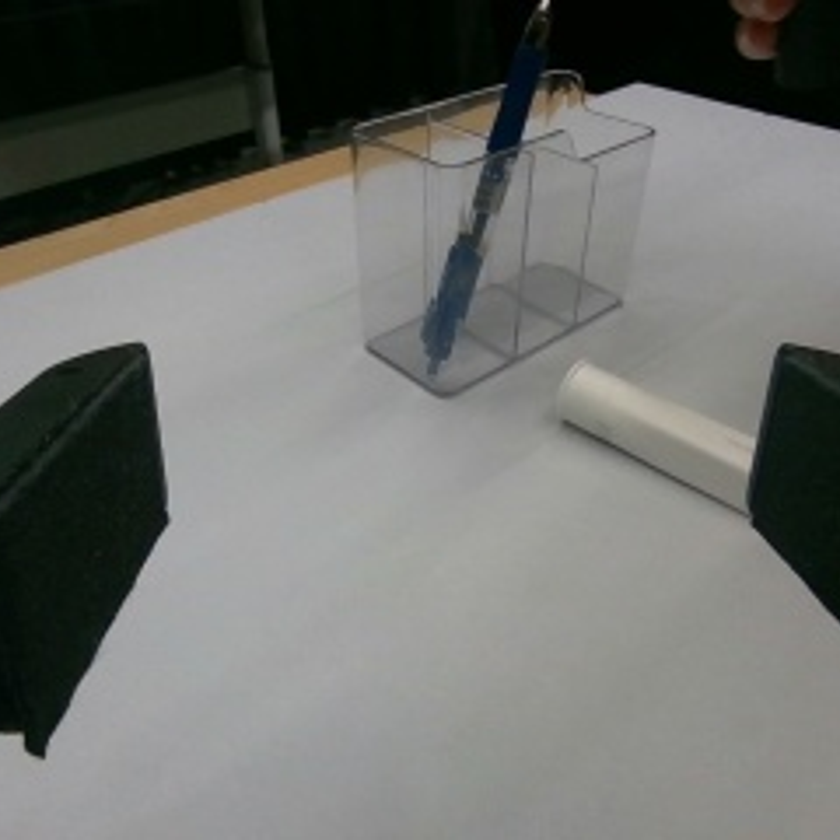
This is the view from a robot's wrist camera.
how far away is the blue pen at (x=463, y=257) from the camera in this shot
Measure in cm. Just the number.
29.2
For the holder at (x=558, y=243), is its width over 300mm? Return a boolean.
False
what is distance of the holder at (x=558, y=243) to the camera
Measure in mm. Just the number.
323
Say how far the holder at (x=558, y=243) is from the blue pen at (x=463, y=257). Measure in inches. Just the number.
2.1
